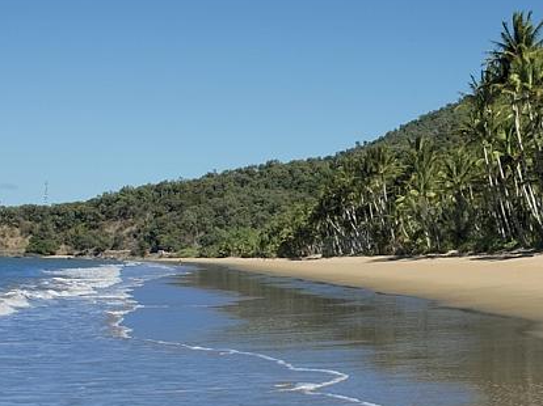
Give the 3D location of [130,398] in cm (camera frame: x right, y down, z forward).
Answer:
(-142, 199, 990)

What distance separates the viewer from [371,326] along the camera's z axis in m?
18.9

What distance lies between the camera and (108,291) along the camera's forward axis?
42205 millimetres

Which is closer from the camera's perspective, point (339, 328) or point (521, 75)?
point (339, 328)

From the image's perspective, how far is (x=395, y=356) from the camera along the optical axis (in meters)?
13.3

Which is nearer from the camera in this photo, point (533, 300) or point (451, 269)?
point (533, 300)

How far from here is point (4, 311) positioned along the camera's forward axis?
27692 mm

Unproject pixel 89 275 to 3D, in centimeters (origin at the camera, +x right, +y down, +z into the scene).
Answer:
(-1359, 552, 7418)

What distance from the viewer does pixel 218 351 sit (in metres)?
14.7

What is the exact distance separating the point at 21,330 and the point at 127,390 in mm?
10208

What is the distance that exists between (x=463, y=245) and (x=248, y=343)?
6239 centimetres

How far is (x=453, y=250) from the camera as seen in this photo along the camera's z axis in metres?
77.3

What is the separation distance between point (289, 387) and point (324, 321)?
1045cm

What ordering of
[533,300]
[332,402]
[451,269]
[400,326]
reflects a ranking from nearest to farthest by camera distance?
[332,402] < [400,326] < [533,300] < [451,269]

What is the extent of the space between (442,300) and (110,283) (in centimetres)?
2990

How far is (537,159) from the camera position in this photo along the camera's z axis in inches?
2377

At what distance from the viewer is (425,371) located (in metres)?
11.6

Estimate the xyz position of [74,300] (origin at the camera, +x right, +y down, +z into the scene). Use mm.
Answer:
(-6749, 3379, 33904)

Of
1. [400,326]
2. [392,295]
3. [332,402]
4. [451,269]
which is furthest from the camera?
[451,269]

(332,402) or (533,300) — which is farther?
(533,300)

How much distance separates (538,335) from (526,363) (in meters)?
3.87

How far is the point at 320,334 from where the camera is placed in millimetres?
17548

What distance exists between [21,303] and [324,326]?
15832mm
